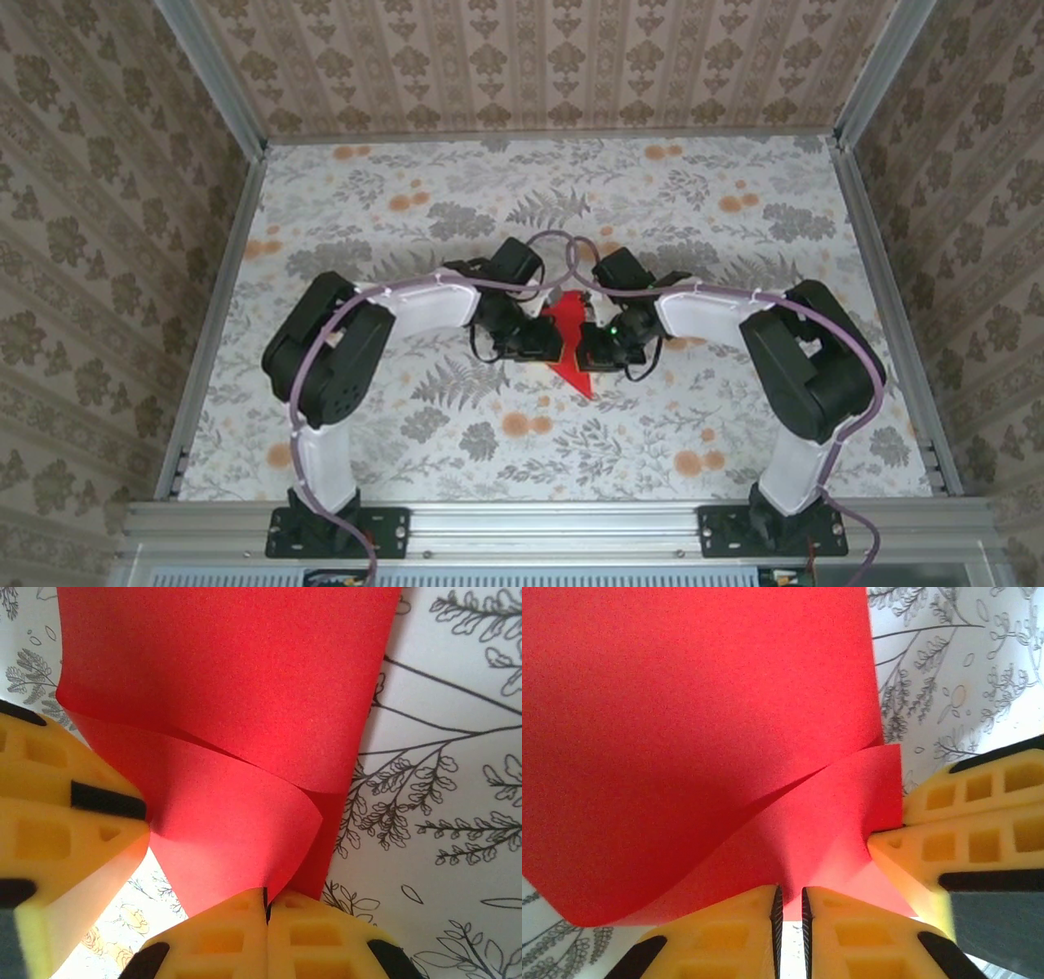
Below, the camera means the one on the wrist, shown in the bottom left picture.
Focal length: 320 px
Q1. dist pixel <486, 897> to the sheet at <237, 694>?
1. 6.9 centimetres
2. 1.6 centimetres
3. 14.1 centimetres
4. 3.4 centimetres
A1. 1.

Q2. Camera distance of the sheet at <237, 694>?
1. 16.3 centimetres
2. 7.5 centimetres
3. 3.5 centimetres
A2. 2.

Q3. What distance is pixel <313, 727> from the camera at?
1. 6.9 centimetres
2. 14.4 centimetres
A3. 1.

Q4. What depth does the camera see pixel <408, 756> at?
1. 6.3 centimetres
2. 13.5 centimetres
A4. 1.

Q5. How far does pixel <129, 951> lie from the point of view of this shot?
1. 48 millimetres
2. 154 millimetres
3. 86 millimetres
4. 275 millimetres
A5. 2.

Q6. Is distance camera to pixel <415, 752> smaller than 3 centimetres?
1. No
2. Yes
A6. 1.

